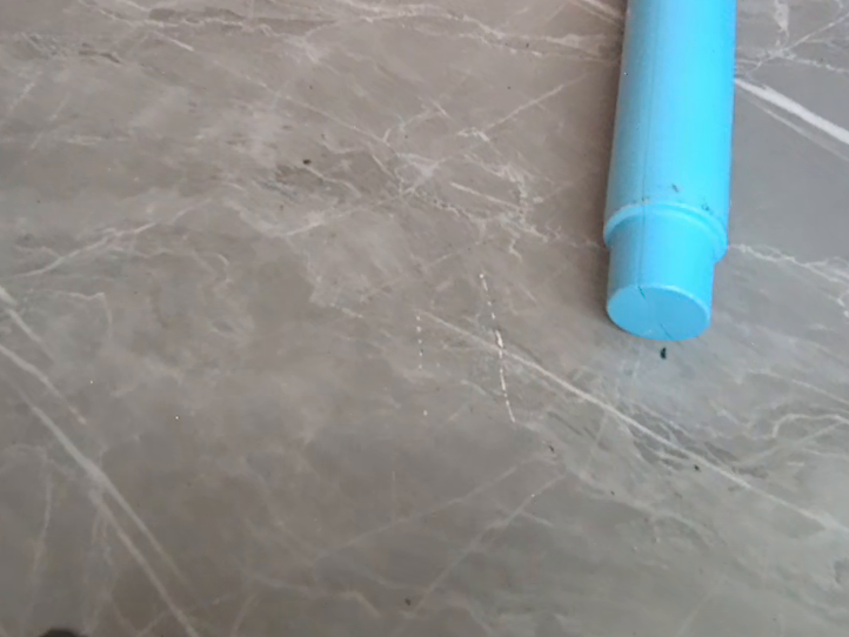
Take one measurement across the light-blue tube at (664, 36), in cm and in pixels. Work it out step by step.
True size ~ 3.1 cm
Opposite edges: (624, 34), (733, 42)
Size in pixels = sqrt((733 - 624)**2 + (42 - 34)**2) = 109 px
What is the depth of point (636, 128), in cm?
20.8
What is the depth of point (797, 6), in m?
0.282
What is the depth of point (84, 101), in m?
0.250
